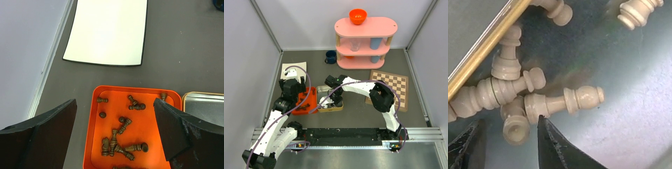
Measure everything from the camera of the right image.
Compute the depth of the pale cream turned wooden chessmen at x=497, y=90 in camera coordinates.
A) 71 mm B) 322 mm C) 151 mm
C)
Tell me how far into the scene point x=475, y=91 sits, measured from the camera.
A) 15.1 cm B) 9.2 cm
A)
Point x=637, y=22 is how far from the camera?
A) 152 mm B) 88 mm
A)
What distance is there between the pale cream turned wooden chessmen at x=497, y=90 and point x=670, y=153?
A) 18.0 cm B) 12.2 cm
B)
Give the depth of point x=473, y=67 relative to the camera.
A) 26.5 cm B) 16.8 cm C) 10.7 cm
C)
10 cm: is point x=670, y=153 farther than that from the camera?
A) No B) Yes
B)
